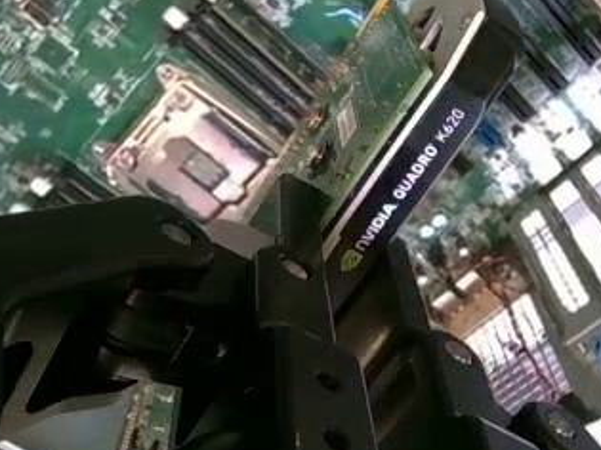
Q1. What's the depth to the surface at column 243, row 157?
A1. 39.5 cm.

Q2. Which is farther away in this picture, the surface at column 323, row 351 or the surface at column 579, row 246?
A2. The surface at column 579, row 246.

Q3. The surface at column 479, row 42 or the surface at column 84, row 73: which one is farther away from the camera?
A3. The surface at column 84, row 73.

